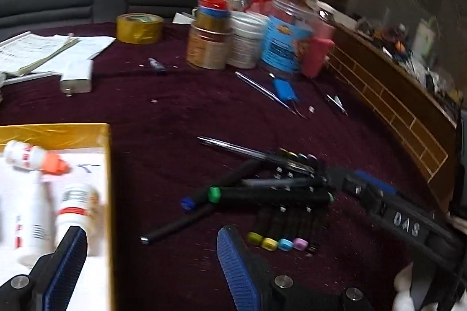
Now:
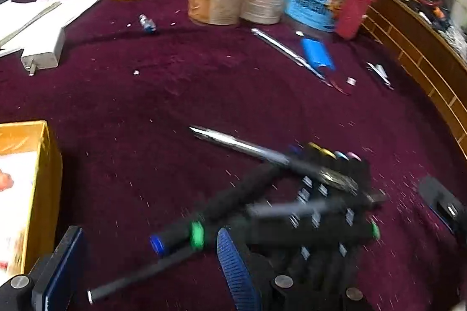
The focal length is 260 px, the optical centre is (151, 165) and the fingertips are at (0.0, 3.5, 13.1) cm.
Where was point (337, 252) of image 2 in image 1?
[304, 210]
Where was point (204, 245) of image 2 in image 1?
[219, 199]
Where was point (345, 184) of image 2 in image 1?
[305, 169]
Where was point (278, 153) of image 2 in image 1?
[258, 152]
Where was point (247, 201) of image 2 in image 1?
[241, 180]
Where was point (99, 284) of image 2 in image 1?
[148, 232]
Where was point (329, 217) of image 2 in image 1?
[297, 189]
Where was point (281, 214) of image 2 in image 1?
[265, 185]
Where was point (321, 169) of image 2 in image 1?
[288, 160]
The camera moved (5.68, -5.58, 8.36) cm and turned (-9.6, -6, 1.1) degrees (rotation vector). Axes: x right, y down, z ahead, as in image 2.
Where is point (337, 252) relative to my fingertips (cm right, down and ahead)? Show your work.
In image 1: (304, 210)
Lens distortion: too large to triangulate
Estimated depth ≈ 14.2 cm
Right of the camera ≈ 13.2 cm
Down from the camera ≈ 6.3 cm
From the fingertips = (right, down, depth) - fingertips = (13.2, 6.3, 14.2) - (0.0, 3.5, 13.1) = (13.2, 2.8, 1.1) cm
Is that point where the fingertips would close? no
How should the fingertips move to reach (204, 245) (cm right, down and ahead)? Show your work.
In image 1: (219, 199)
Lens distortion: small
Without the rotation = (219, 199) rotated by (9.6, 6, -1.1) degrees = (249, 154)
Disparity in y = 154 - 245 = -91 px
Pixels from centre = 154 - 165 = -11 px
Depth = (focal length × move down - pixels from centre × move ahead) / disparity = (260 × (-5.58) - (-11) × 8.36) / (-91) = (-1450.8 - (-91.96)) / (-91) = -1358.84 / (-91) = 14.9 cm
Right of the camera ≈ 3.2 cm
Down from the camera ≈ 4.9 cm
From the fingertips = (right, down, depth) - fingertips = (3.2, 4.9, 14.9) - (0.0, 3.5, 13.1) = (3.2, 1.4, 1.8) cm
Is that point where the fingertips would close? maybe
